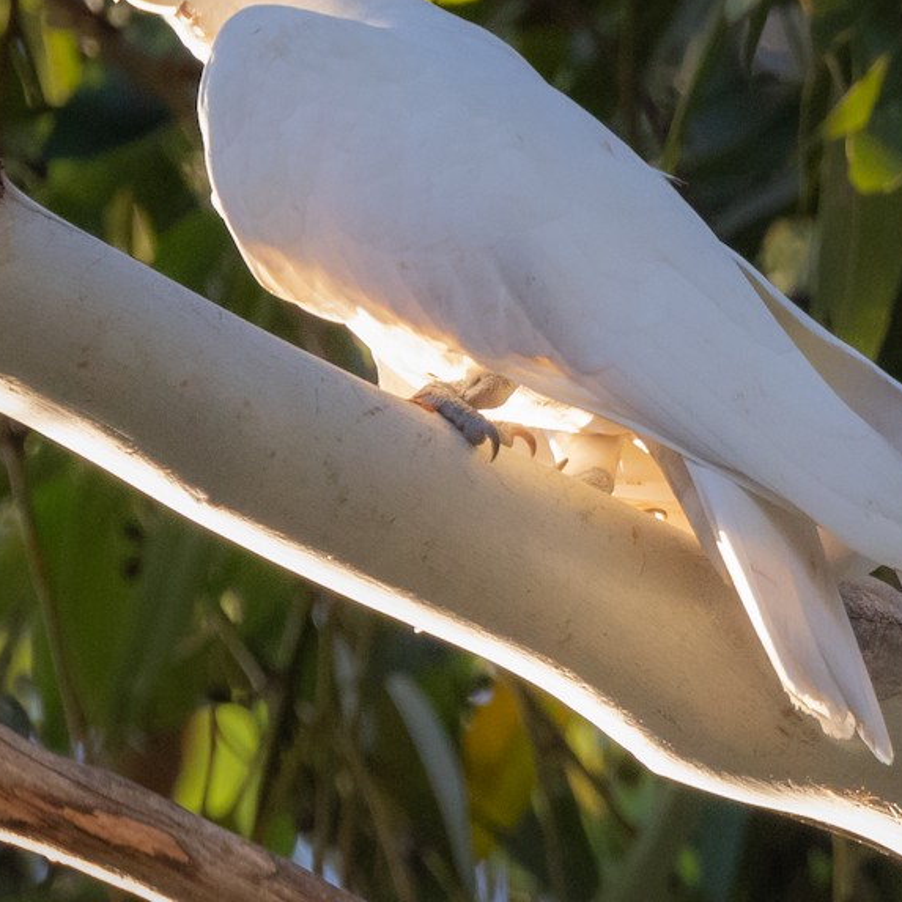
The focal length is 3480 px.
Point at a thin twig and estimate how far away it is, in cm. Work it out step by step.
Location: (43, 583)
Edges: (2, 417), (85, 757)
Apparent size = √((85 − 2)² + (757 − 417)²) = 350 px
Actual size ≈ 12.1 cm
Depth = focal length × actual size / apparent size = 3480 × 12.1 / 350 = 120.3 cm
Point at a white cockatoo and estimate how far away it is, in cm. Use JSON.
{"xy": [524, 258], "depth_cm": 99.5}
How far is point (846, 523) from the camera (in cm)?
91.5
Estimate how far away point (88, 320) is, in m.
0.855
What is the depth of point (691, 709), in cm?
91.0
